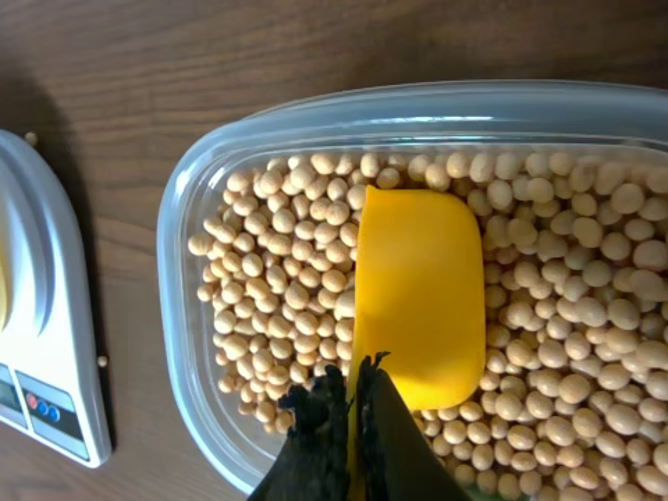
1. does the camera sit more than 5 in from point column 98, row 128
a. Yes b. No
a
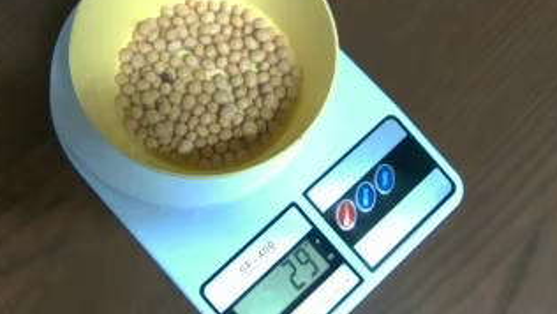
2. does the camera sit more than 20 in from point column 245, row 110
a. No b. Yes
a
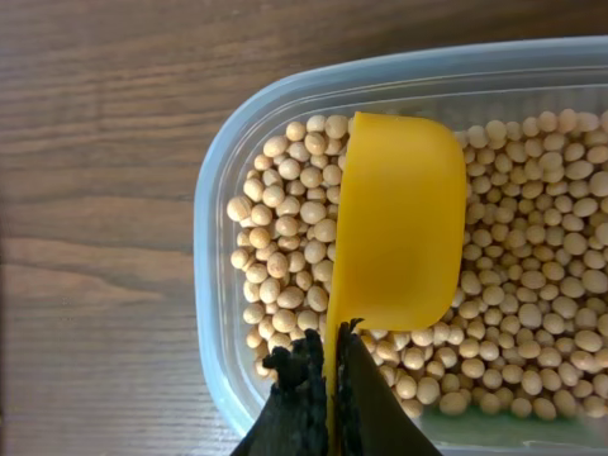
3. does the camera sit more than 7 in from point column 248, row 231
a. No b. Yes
a
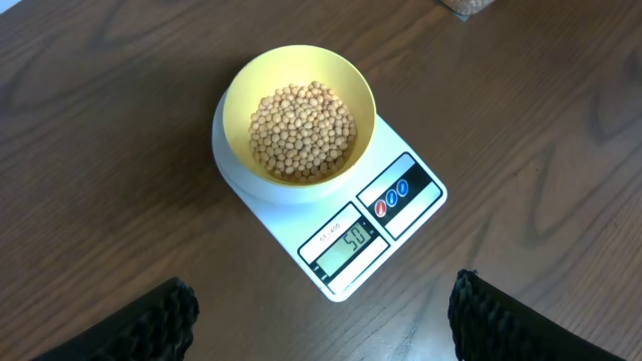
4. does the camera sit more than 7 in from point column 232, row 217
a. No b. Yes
b
